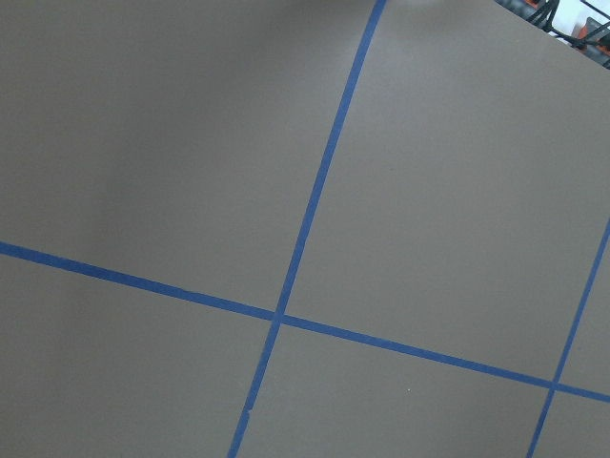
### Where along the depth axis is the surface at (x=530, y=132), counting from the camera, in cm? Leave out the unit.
52.3

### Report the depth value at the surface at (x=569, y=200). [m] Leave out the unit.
0.552

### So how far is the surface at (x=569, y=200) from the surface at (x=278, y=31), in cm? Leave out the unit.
40.8

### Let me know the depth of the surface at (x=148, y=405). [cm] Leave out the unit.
43.0

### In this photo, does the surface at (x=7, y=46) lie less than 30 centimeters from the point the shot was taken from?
No.

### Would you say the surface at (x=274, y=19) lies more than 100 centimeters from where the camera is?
No.

